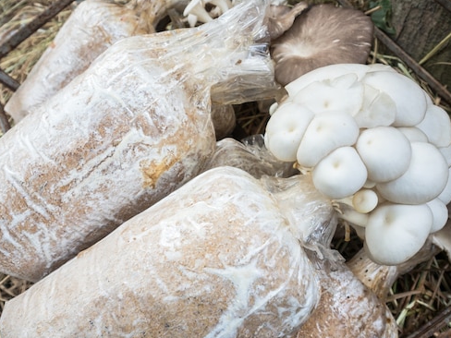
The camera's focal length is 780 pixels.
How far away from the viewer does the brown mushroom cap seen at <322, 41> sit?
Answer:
618 mm
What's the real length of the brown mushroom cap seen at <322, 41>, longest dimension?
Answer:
83 mm
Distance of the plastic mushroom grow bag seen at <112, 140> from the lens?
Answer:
563 mm
